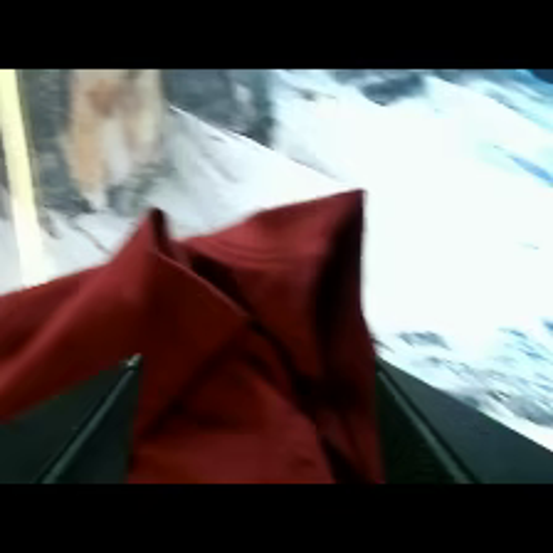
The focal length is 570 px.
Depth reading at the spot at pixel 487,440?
Roughly 11.3 cm.
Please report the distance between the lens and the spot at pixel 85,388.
Roughly 13.6 cm.
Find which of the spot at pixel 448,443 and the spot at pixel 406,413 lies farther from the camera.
The spot at pixel 406,413.
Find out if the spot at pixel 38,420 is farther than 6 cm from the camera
Yep.
